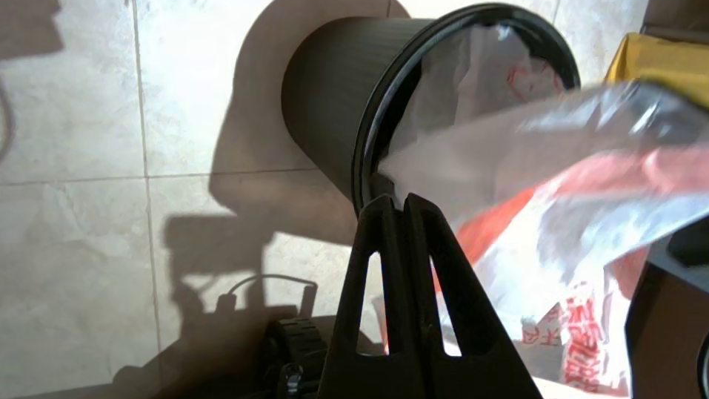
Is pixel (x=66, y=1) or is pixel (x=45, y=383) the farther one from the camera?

That would be pixel (x=45, y=383).

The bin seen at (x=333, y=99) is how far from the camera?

Roughly 45.7 cm from the viewpoint.

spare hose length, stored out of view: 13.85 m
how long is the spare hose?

13.85 m

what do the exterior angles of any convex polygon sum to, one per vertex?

They always add up to 360 degrees.

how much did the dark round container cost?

Can't tell from the photo.

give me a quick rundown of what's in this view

A dark round container lies or stands on pale tiled flooring, with a translucent plastic bag partly in its mouth. Another plastic bag with red print is in front of it on the right, and a black gripper comes in from the bottom. Strong shadows fall across the tiles, and there's something yellow in the upper right.

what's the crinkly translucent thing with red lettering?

A plastic bag.

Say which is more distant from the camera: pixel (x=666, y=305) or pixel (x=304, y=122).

Pixel (x=666, y=305) is further.

